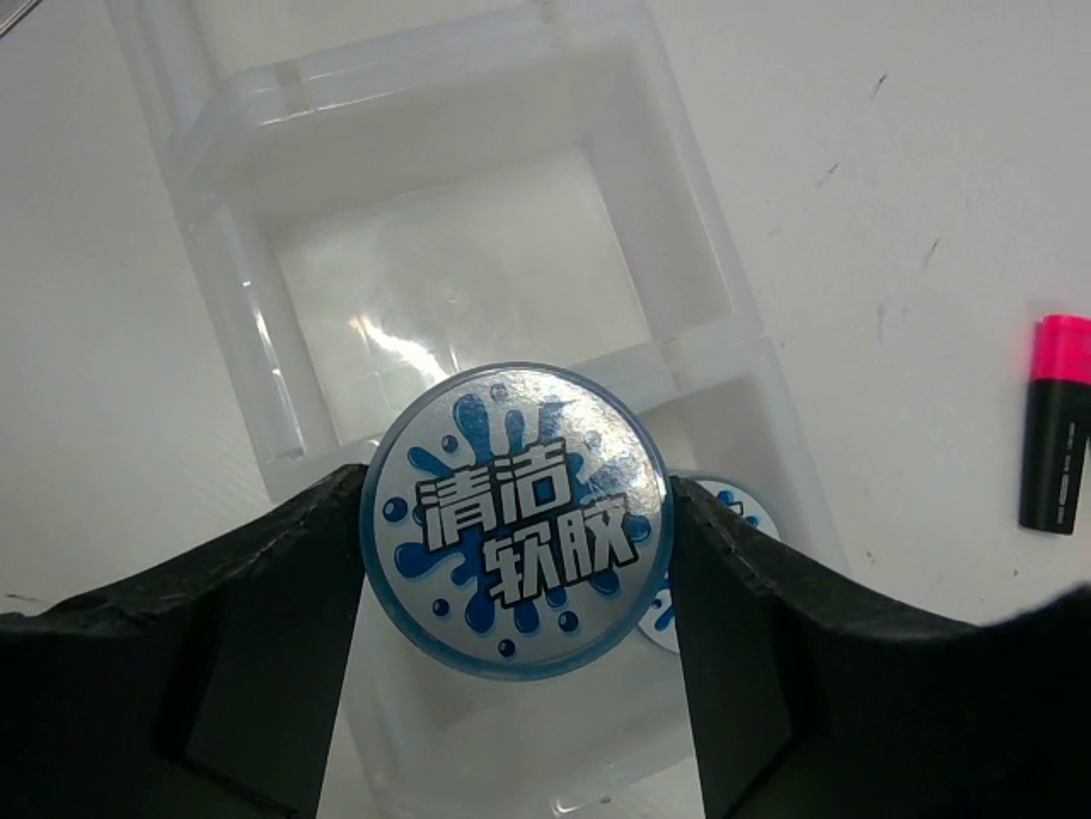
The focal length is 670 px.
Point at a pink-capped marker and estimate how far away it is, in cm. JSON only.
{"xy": [1059, 396], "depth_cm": 31.6}
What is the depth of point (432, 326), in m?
0.285
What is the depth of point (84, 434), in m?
0.262
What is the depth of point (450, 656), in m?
0.131
